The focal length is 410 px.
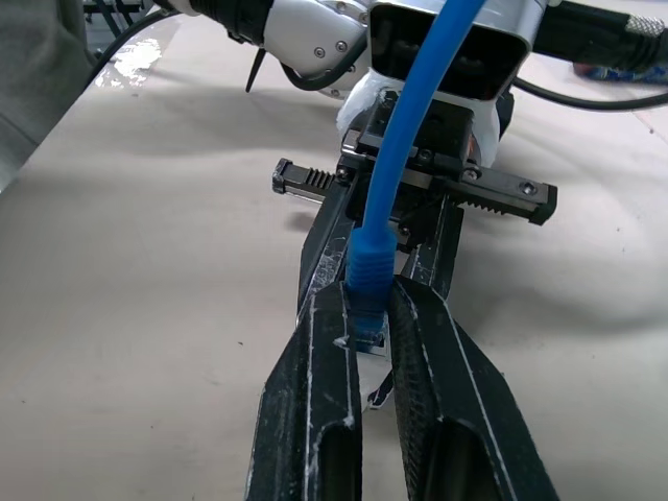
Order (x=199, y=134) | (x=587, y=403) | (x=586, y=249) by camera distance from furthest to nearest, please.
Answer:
(x=199, y=134) → (x=586, y=249) → (x=587, y=403)

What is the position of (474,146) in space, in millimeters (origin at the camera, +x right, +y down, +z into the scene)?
(53, -37, 148)

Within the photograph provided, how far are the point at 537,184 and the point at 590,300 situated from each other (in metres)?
0.062

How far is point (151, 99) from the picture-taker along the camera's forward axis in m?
0.256

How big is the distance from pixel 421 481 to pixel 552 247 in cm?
14.6

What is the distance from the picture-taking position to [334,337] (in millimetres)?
70

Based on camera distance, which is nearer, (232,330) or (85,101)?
(232,330)

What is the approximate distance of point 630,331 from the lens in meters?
0.150

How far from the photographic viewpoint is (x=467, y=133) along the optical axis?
0.133 meters

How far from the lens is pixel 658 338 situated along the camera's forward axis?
0.149 metres

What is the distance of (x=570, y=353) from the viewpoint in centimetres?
14.2

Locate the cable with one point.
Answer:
(371,267)

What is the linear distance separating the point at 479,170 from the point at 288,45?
0.129m

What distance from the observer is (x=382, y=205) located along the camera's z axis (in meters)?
0.078

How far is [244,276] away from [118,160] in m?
0.107

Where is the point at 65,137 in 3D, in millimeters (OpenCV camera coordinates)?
(-146, -62, 225)

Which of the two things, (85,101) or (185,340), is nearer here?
(185,340)

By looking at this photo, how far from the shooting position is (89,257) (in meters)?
0.164
